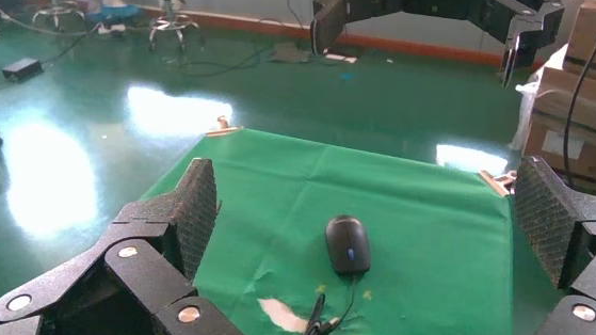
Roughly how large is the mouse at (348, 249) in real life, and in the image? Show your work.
True size ≈ 9.5 cm
Opposite edges: (341, 214), (354, 275)
Size in the image = √((354 - 341)² + (275 - 214)²) = 62 px
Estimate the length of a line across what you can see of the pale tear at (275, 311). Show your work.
True size ≈ 7.4 cm
Opposite edges: (259, 299), (303, 331)
Size in the image = √((303 - 259)² + (331 - 299)²) = 54 px
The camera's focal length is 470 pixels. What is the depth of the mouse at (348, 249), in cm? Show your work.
Distance = focal length · true size / size in the image = 470 · 9.5 / 62 = 72.0 cm
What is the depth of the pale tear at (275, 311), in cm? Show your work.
Distance = focal length · true size / size in the image = 470 · 7.4 / 54 = 64.4 cm
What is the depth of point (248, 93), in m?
3.045
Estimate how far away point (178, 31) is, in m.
3.695
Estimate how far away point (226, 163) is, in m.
0.872
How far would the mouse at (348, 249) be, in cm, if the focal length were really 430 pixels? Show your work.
Distance = focal length · true size / size in the image = 430 · 9.5 / 62 = 65.9 cm
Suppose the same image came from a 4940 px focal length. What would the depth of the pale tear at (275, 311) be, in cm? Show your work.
Distance = focal length · true size / size in the image = 4940 · 7.4 / 54 = 677.0 cm
